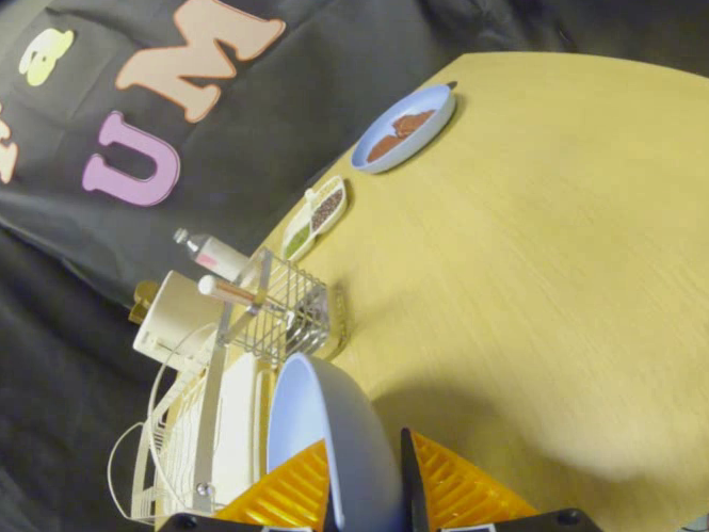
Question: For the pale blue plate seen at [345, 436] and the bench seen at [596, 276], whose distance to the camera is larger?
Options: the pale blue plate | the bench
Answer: the bench

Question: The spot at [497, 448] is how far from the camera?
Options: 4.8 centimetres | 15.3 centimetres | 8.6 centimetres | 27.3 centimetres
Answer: 15.3 centimetres

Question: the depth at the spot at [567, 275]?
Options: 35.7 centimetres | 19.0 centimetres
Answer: 19.0 centimetres

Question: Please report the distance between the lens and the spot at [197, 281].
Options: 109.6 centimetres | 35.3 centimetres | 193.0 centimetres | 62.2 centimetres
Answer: 109.6 centimetres

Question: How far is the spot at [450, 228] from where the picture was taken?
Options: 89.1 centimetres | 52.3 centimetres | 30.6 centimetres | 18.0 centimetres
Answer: 30.6 centimetres

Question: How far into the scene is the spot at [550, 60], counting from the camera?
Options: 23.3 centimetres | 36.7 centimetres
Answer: 36.7 centimetres

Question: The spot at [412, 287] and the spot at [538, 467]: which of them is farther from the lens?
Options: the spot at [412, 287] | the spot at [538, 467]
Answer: the spot at [412, 287]

